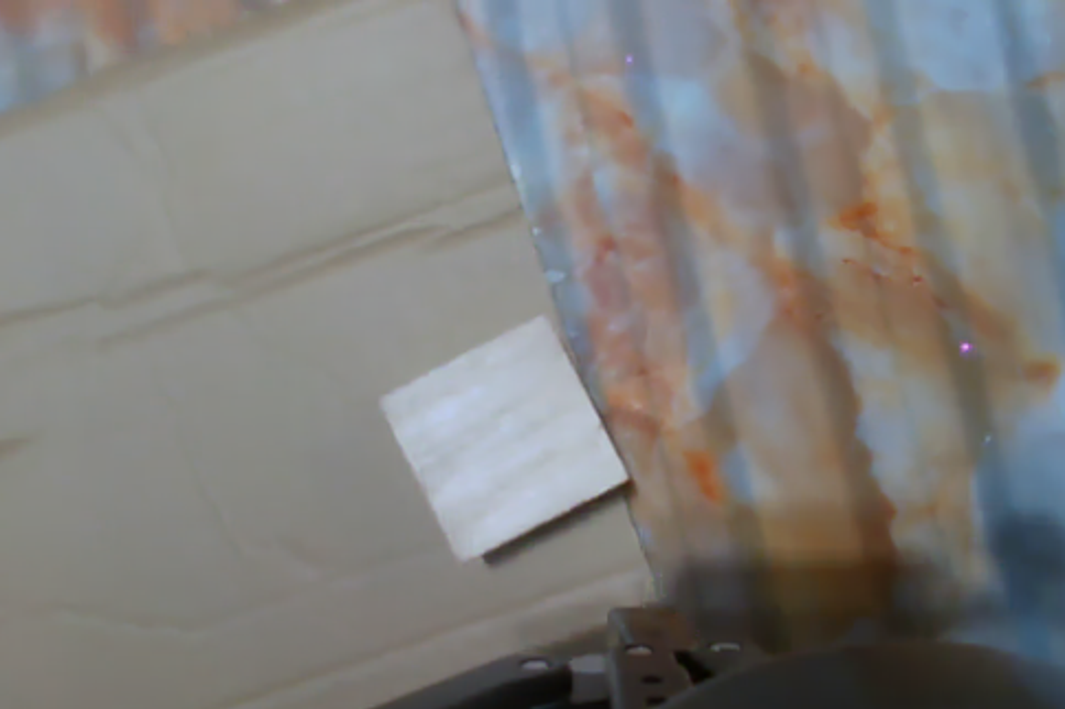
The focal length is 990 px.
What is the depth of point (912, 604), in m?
0.367
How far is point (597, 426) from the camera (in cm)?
30.9
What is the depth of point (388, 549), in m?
0.371
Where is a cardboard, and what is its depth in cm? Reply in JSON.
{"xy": [106, 553], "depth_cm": 37.7}
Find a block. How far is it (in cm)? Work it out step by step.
Position in the image: (498, 428)
Edges: (418, 481), (587, 397)
Size in pixels = √((587 - 418)² + (481 - 397)²) = 189 px
Actual size ≈ 5.9 cm
Distance = focal length · actual size / size in pixels = 990 · 5.9 / 189 = 30.9 cm
